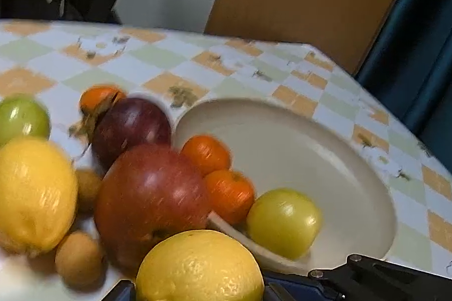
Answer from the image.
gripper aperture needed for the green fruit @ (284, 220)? 4.3 cm
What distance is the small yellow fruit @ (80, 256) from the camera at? 18.2 cm
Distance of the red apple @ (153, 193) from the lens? 17.9 cm
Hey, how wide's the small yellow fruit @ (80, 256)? 2.8 cm
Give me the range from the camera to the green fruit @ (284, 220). 22.0 cm
